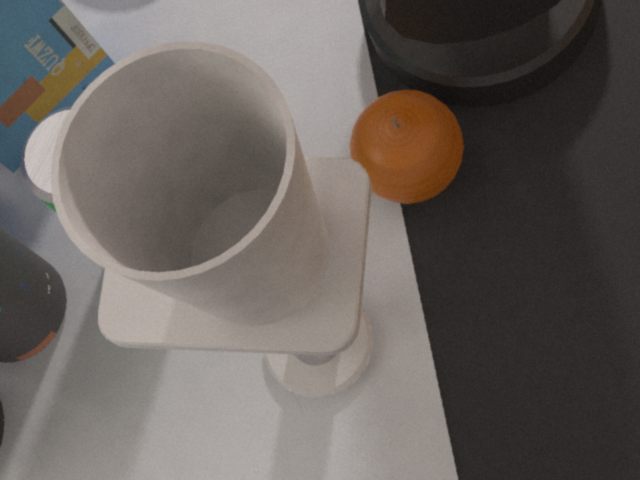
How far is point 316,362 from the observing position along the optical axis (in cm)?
71.7

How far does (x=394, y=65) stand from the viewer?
0.751 metres

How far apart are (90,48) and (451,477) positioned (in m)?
0.327

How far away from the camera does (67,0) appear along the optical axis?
0.847 metres

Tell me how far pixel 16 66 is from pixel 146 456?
23.1 centimetres

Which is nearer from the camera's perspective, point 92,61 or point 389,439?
point 389,439

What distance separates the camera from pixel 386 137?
2.307 ft

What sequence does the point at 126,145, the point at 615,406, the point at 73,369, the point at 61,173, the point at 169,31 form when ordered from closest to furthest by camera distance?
the point at 61,173
the point at 126,145
the point at 615,406
the point at 73,369
the point at 169,31

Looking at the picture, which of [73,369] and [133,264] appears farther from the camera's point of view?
[73,369]

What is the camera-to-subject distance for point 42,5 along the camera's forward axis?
0.733m

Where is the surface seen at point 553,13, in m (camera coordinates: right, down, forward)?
(0.128, -0.124, 0.729)

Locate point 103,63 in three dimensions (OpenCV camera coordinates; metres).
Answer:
(-0.131, -0.107, 0.807)

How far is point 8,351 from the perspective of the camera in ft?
2.461

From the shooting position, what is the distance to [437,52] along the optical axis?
0.738 meters

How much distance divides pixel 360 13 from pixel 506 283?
0.192 meters

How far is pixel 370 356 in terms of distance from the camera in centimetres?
72.3

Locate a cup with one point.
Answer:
(193, 183)

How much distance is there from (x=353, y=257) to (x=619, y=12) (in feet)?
0.930
